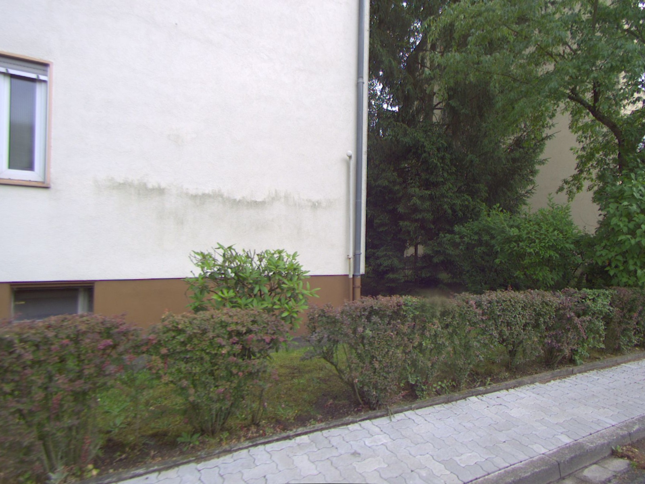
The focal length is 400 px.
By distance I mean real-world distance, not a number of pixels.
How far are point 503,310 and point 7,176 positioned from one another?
550cm

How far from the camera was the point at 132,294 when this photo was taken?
5.05 m

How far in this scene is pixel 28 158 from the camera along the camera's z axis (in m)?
4.63

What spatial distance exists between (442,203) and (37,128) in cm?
782

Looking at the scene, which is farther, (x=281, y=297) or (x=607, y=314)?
(x=607, y=314)

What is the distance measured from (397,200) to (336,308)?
4.93m

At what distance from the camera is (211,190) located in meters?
5.50

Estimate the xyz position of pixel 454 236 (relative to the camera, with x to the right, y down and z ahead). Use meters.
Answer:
(2.66, -0.10, 7.89)

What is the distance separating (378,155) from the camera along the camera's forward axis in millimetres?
10668

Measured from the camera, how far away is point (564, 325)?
464 centimetres

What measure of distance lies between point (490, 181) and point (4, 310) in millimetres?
10880

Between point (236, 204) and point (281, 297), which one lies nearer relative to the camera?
point (281, 297)

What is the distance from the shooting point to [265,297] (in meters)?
3.65

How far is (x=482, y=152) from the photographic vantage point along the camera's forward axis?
34.3 ft

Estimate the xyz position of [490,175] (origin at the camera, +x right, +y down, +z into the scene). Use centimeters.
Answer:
(468, -177, 1097)

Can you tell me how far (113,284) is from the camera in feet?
16.2

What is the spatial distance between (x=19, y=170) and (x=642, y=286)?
7965mm

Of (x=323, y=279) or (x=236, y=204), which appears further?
(x=323, y=279)

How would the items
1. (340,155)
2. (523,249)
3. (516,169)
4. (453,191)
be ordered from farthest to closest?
(516,169) > (453,191) > (340,155) > (523,249)

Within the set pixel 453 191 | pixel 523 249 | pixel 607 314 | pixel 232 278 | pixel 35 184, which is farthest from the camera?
pixel 453 191

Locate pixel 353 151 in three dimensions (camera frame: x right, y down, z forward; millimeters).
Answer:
(520, -1430, 6547)

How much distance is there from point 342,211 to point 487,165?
18.9 feet

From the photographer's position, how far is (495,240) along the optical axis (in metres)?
6.37
